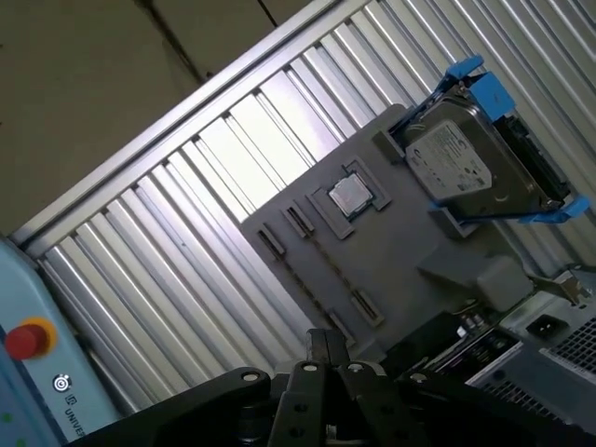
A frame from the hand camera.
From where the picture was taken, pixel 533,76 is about 37.8 centimetres away.
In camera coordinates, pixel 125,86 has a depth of 108.8 centimetres.
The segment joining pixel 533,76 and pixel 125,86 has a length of 107.3 centimetres.
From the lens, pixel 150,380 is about 37.6 centimetres away.
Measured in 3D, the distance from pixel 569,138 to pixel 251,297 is 36.9 centimetres.
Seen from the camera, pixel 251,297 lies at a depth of 37.7 centimetres.
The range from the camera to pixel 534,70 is 37.8 centimetres.
